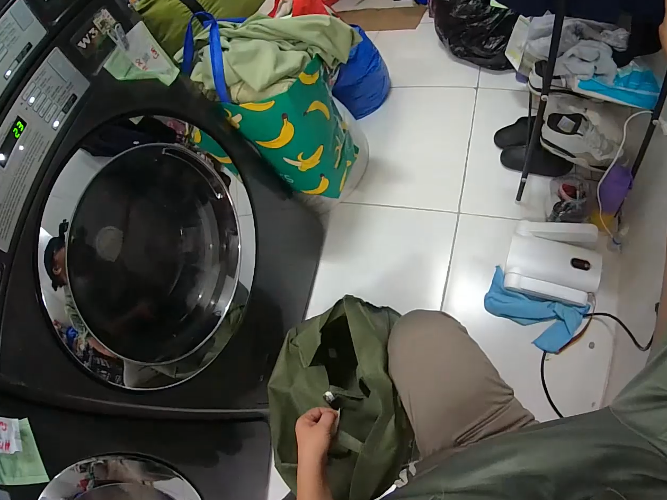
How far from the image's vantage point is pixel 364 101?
3.914 ft

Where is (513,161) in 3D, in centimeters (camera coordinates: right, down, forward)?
(57.4, -29.5, 91.7)

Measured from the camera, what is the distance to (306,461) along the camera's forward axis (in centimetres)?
42.7

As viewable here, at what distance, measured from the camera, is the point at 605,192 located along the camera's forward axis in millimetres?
602

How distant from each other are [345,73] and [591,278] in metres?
1.053

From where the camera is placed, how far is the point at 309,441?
448mm

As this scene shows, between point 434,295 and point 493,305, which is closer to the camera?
point 493,305

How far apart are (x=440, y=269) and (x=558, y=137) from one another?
0.512m

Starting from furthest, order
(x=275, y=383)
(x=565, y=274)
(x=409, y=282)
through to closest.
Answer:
(x=409, y=282) → (x=275, y=383) → (x=565, y=274)

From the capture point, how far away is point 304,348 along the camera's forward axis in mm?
705

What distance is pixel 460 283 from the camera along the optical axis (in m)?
0.877

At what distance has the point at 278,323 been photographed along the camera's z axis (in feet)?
3.475

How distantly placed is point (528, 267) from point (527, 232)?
0.370ft

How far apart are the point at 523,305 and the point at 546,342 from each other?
0.122m

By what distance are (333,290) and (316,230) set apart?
0.200 meters

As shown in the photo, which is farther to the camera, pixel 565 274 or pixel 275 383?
pixel 275 383

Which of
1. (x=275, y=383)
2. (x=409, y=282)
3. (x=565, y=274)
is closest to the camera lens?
(x=565, y=274)

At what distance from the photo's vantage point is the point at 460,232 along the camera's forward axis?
3.027ft

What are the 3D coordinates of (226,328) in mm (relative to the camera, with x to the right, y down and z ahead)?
(-287, 199, 805)

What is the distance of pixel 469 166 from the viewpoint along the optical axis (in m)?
0.980

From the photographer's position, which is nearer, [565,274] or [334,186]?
[565,274]

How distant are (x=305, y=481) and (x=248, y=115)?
689mm

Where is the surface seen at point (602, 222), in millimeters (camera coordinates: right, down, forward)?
(723, -76, 665)
